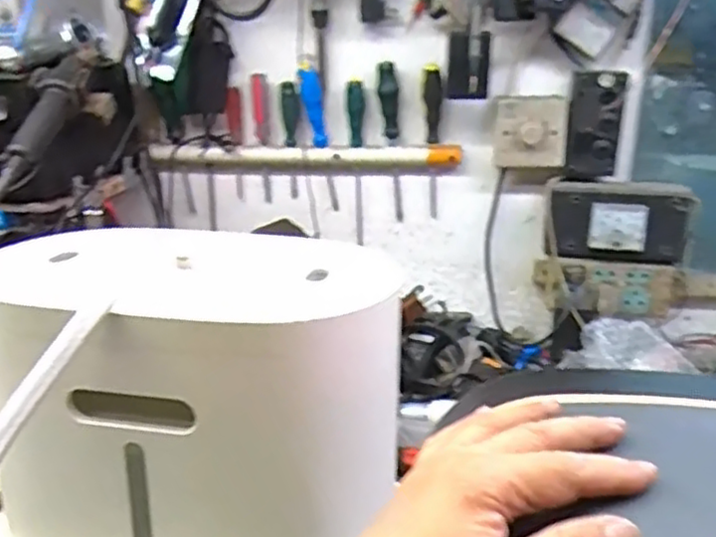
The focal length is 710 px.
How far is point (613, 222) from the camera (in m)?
0.897
